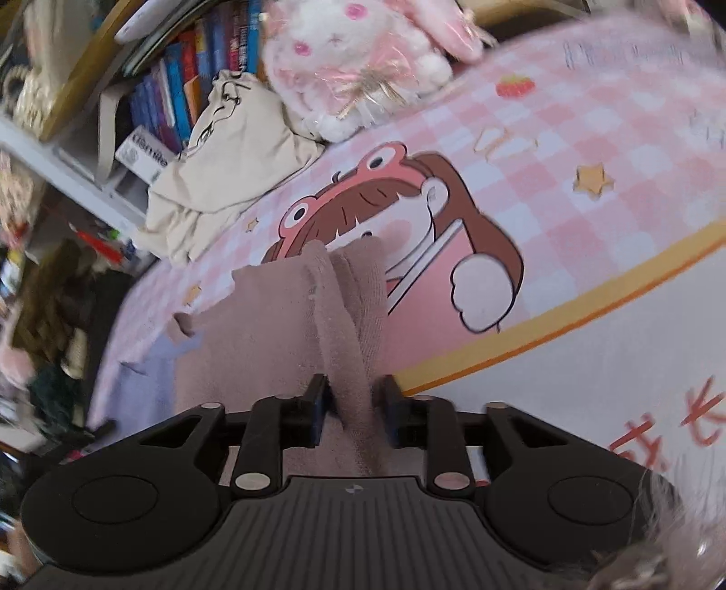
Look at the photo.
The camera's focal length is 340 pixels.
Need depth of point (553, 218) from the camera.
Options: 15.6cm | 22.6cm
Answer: 15.6cm
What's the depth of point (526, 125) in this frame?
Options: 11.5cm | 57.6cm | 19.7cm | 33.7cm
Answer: 19.7cm
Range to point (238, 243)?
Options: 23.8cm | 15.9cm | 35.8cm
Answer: 35.8cm
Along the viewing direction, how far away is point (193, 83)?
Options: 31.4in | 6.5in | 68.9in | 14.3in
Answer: 14.3in
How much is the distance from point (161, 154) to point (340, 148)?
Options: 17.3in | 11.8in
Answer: 11.8in
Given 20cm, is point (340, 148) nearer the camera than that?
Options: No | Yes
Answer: No
